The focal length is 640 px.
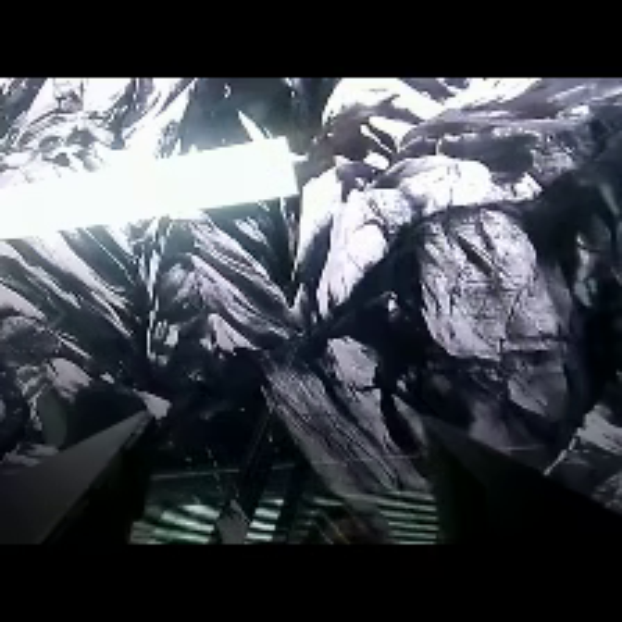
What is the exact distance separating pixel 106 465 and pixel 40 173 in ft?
0.773

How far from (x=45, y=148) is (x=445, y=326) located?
22.7cm

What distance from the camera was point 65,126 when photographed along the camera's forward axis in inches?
12.74

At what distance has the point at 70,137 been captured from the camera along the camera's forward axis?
12.82 inches

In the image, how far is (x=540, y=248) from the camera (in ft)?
0.976

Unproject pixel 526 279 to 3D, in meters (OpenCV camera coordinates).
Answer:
(0.123, -0.032, 0.306)

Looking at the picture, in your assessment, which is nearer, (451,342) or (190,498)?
(451,342)

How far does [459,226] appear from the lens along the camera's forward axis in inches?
11.86

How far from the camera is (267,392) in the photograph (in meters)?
0.376

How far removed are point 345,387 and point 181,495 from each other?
0.148 meters

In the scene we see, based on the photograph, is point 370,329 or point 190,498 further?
point 190,498

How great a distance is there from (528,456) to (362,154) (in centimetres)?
19.1

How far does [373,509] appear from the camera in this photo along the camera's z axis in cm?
40.1

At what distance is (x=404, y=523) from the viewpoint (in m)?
0.400

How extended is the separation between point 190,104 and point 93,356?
0.551ft

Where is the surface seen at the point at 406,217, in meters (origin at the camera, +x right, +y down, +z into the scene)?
(0.065, -0.061, 0.306)

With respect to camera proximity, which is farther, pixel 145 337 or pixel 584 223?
pixel 145 337

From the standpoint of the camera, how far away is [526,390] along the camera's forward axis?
1.101ft

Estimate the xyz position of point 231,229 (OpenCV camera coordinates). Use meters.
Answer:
(-0.020, -0.060, 0.329)

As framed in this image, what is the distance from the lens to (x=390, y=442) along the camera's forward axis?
0.373m

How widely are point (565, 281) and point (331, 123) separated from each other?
133 millimetres
